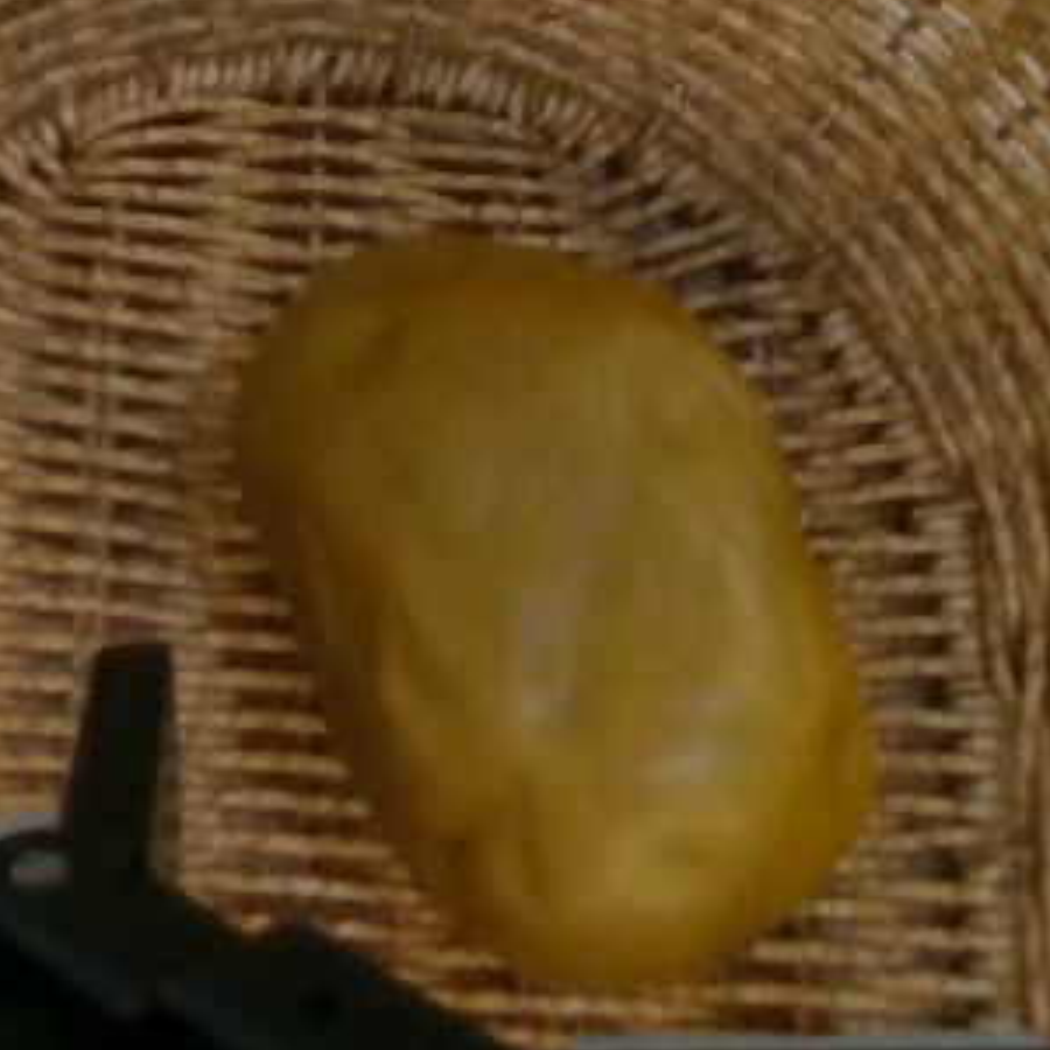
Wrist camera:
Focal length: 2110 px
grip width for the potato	2 inches
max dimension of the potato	4 inches
